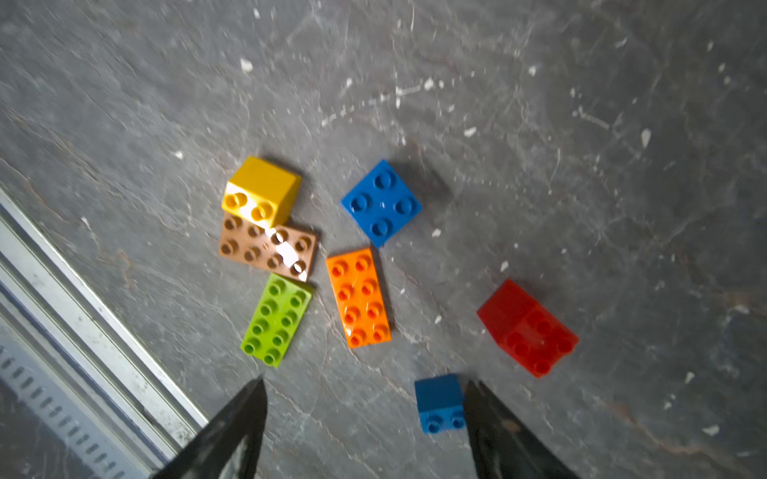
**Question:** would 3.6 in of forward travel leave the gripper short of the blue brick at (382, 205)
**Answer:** no

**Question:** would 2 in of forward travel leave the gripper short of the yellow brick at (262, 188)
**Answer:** yes

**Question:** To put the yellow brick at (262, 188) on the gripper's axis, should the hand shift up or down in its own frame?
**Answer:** up

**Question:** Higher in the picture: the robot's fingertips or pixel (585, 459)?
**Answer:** the robot's fingertips

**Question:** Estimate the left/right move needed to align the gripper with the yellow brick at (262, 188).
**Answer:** 6.4 cm left

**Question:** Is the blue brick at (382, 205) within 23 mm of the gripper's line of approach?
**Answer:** no

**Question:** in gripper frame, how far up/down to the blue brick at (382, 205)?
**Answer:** 4.0 cm up

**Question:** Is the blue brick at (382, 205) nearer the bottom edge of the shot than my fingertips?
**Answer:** no

